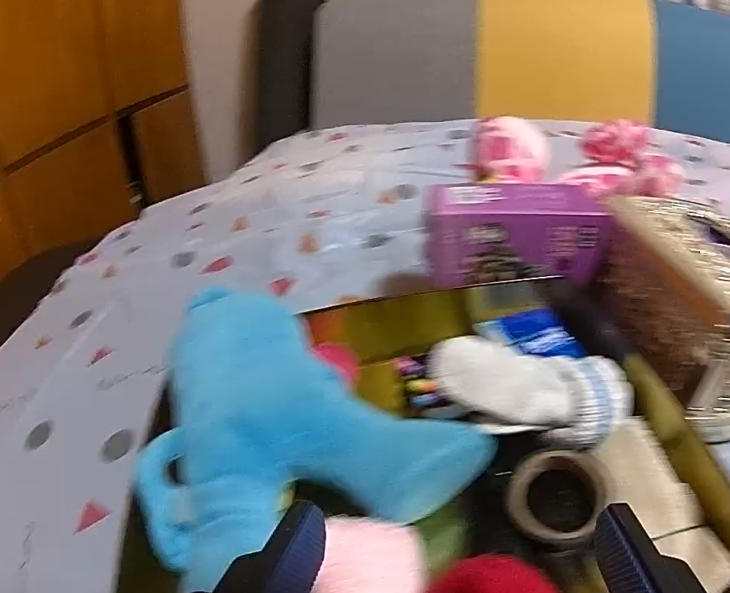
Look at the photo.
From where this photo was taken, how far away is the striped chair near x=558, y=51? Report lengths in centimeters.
87.7 cm, roughly.
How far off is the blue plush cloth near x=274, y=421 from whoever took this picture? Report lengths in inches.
It's roughly 8.4 in from the lens.
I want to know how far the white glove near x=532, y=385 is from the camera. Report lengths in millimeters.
215 mm.
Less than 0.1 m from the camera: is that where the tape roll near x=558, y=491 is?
No.
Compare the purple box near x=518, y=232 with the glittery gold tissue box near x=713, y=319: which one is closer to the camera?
The glittery gold tissue box is closer to the camera.
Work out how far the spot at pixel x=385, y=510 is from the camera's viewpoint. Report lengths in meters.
Roughly 0.196 m.
